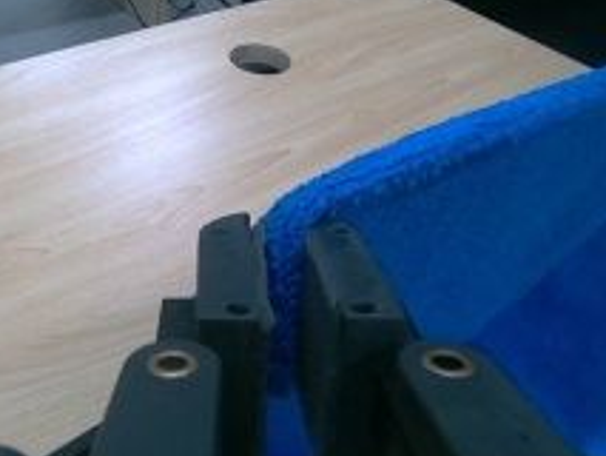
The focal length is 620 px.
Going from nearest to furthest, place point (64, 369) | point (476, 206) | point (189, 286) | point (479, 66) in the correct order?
point (476, 206) → point (64, 369) → point (189, 286) → point (479, 66)

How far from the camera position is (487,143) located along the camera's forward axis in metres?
0.134

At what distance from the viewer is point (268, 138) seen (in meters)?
0.412

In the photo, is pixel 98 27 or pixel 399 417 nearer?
pixel 399 417

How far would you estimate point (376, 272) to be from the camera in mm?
91

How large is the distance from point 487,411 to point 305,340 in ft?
0.108

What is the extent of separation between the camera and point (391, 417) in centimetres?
7.7

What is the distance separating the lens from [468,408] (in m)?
0.066

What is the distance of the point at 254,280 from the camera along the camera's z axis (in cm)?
8.8

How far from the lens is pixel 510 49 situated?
578 mm

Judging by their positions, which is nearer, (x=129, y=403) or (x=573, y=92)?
(x=129, y=403)

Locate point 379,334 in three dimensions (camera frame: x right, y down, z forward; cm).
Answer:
(0.9, 1.3, 8.0)

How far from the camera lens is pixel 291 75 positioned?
478mm

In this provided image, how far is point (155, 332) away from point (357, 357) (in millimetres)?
217

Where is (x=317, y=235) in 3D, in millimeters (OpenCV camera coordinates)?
(2, 1, 105)

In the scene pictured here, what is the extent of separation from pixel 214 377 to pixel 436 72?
0.490 metres

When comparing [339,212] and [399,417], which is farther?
[339,212]

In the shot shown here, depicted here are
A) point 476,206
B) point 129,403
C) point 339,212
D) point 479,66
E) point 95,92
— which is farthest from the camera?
point 479,66

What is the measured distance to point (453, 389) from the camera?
2.73 inches

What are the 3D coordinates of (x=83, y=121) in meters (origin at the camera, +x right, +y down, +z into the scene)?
(-0.144, -0.070, 0.389)

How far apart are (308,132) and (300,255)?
12.96 inches

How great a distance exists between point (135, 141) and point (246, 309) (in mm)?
326

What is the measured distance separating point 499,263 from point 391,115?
29.8 cm
